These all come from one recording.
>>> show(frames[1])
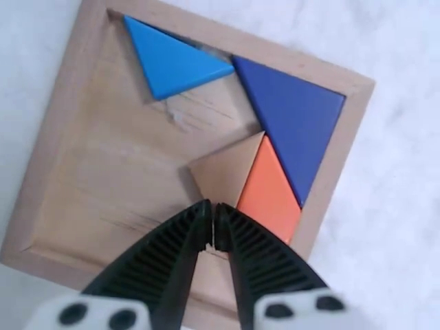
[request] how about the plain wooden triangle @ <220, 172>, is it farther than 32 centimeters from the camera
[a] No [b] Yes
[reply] [a]
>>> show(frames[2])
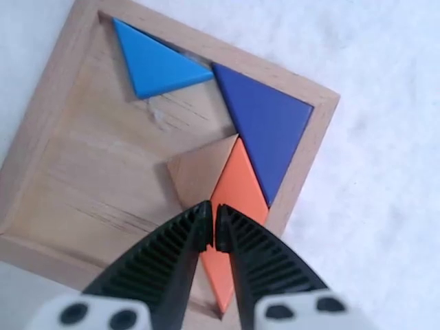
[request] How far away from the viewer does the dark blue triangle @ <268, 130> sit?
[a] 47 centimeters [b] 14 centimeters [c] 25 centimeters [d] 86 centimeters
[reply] [b]
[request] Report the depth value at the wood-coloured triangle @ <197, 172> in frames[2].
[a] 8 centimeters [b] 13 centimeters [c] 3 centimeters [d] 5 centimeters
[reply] [b]
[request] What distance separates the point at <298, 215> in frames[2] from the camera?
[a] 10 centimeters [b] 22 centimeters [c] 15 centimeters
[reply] [c]
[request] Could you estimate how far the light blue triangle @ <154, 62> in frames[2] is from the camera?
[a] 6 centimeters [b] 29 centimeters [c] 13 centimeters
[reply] [c]
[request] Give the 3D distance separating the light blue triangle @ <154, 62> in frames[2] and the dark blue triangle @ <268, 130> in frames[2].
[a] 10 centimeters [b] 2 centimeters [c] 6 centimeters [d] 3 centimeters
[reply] [c]
